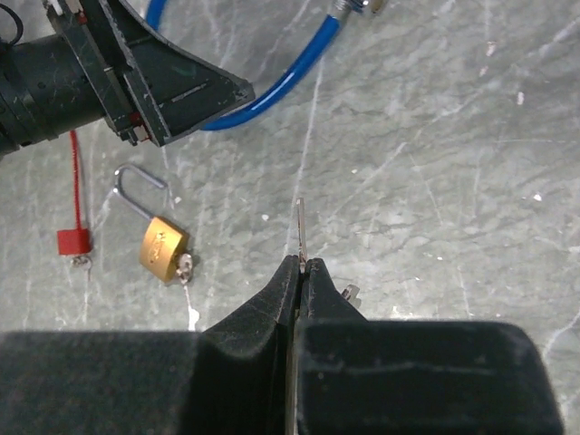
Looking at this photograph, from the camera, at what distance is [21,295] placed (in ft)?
2.026

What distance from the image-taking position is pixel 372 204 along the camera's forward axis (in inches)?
12.36

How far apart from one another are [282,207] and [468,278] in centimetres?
16.8

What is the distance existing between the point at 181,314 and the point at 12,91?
0.895 ft

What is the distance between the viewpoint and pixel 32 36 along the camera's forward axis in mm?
532

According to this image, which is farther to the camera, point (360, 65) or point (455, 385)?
point (360, 65)

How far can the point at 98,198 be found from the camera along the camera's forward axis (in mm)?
497

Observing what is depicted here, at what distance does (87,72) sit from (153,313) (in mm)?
298

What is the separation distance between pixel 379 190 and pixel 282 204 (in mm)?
92

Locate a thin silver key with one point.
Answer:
[298,231]

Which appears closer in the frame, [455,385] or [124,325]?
[455,385]

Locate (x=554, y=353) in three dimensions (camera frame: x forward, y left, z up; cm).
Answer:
(25.5, -18.2, -9.4)

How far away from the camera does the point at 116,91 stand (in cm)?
25.6

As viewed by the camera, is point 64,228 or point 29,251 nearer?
point 64,228

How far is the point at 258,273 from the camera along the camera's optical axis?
380mm

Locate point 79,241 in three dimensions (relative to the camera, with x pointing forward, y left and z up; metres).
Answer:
(0.498, 0.255, -0.029)

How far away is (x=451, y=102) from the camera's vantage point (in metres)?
0.274

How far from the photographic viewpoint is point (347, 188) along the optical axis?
0.324m
